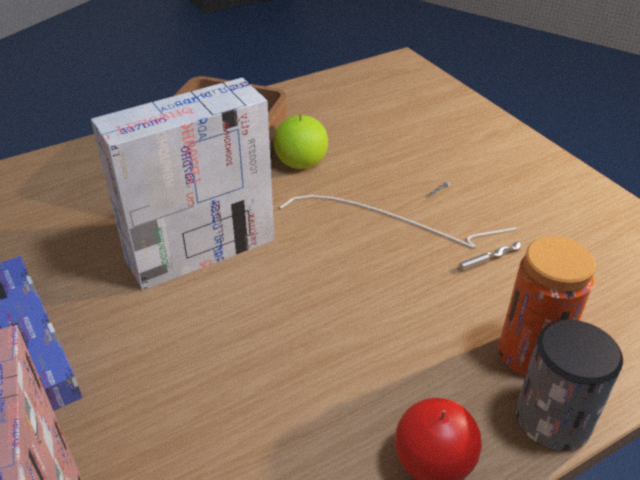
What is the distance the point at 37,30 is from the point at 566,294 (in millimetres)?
3256

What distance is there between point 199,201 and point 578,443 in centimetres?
46.6

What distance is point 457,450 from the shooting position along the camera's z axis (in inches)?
23.24

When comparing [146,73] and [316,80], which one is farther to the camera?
[146,73]

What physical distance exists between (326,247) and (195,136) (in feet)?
0.768

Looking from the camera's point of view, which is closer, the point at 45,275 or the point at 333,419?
the point at 333,419

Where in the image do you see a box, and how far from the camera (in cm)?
[188,179], 76.0 cm

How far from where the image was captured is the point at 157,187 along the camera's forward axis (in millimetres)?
744

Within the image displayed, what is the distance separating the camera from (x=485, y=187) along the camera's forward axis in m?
0.975

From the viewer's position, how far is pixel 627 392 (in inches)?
28.00

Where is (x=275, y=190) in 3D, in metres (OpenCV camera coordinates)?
(-0.062, -0.069, 0.968)

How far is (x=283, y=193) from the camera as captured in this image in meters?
0.962

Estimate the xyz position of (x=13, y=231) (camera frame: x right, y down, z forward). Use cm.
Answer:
(-39.7, -1.1, 89.9)

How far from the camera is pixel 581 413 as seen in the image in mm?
616

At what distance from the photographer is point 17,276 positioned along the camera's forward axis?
78.3cm

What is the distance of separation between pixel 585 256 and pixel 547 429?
165mm

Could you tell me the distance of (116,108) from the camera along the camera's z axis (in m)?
2.756

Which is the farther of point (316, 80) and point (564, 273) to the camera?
point (316, 80)
